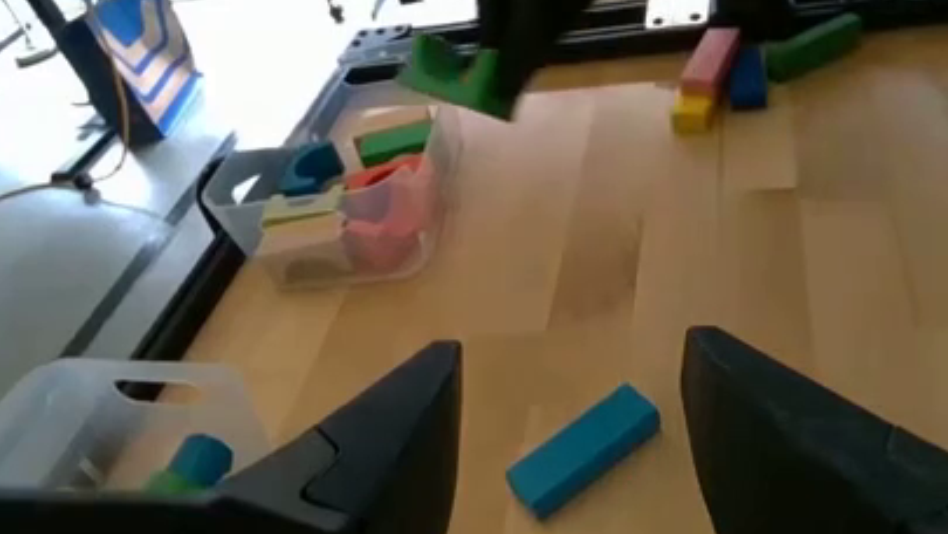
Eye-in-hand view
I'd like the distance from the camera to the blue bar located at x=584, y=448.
Its depth is about 35.3 centimeters.
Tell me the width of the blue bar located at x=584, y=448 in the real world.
About 2.6 centimeters across.
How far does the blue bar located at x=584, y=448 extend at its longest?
My estimate is 7.7 centimeters.
